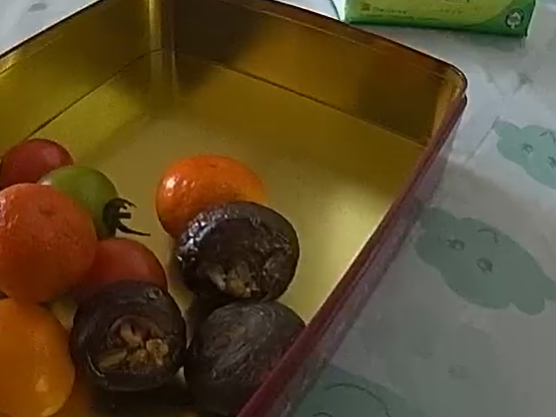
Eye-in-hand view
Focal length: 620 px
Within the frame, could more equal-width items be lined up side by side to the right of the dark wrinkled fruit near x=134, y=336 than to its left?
yes
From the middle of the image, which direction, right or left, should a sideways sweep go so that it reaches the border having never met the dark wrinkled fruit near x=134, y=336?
right
